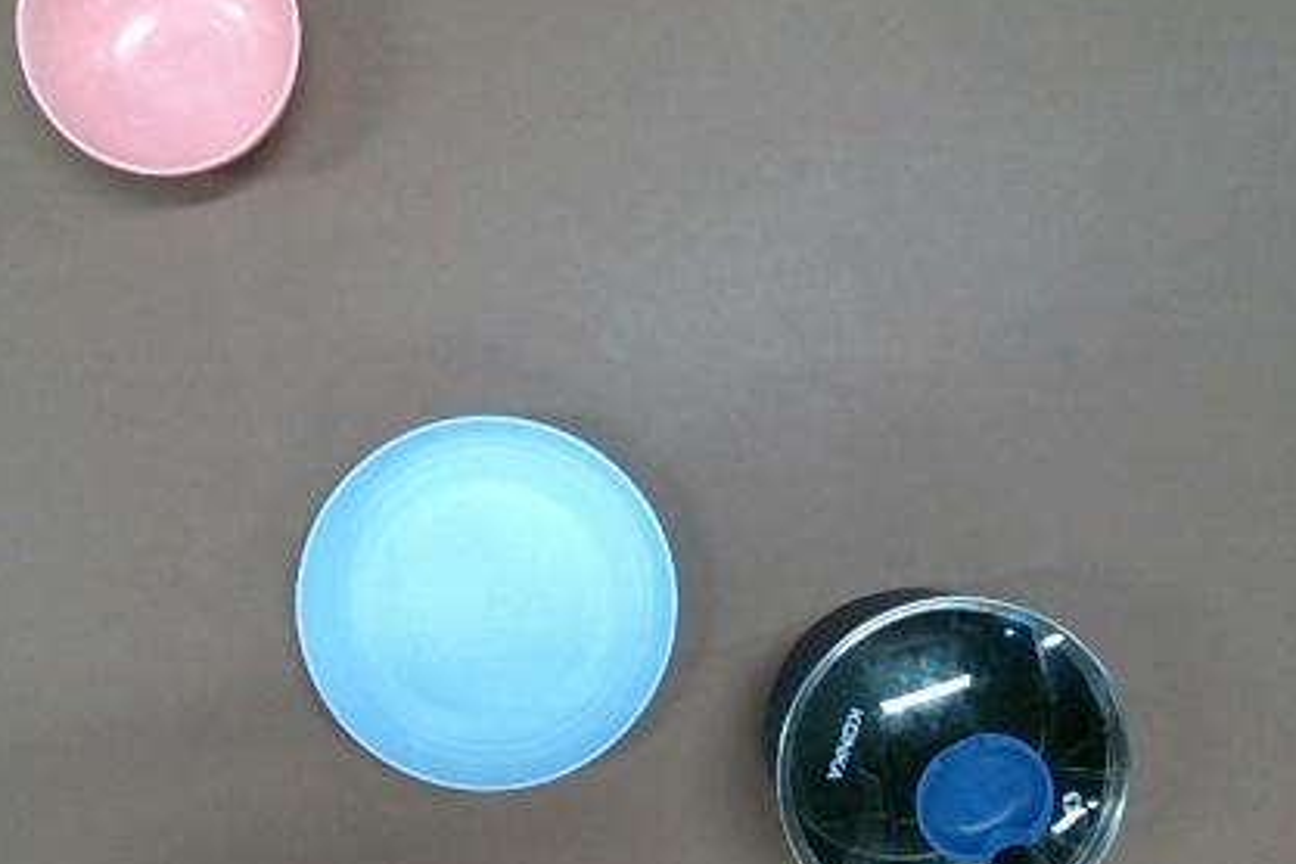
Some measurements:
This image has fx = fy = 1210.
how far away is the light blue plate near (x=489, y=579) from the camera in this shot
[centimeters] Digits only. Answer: 65.5
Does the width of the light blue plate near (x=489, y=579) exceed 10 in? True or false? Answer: false
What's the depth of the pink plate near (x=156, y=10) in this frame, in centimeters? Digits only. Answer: 61.4
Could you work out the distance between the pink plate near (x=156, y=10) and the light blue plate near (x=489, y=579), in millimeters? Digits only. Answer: 340
